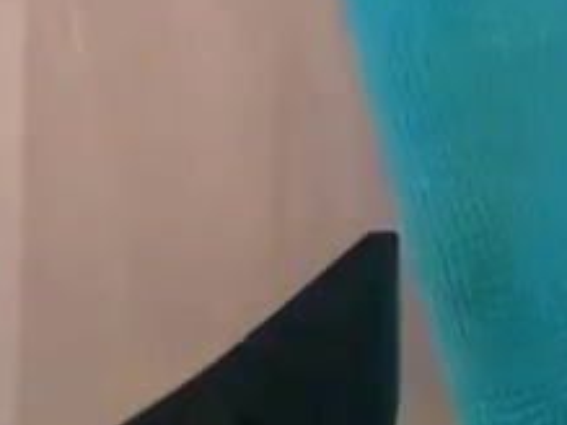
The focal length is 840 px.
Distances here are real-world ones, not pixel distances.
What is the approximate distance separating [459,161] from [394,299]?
4.5 cm

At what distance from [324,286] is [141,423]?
0.091 feet

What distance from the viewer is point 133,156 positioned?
150 mm

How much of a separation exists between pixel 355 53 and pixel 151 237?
4.6 centimetres

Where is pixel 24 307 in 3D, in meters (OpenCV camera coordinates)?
(-0.043, 0.016, 0.156)

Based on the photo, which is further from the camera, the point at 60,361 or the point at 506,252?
the point at 60,361

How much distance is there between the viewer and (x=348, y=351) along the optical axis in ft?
0.24

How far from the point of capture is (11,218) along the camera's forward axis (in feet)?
0.52

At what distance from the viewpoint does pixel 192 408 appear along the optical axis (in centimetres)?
6.6

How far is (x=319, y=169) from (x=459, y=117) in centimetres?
2.5

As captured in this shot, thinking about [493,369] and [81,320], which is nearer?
[493,369]

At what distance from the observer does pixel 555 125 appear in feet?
0.42

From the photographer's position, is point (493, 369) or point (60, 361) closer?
point (493, 369)

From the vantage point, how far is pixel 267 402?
66 millimetres

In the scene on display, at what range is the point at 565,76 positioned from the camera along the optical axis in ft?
0.42

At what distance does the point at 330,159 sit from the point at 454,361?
38mm

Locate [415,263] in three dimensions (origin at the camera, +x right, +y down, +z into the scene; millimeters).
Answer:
(21, 8, 133)

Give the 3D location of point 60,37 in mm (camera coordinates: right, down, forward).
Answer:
(-38, -31, 155)

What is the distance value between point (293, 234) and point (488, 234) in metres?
0.03

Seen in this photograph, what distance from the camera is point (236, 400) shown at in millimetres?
67

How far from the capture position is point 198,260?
14.6 centimetres
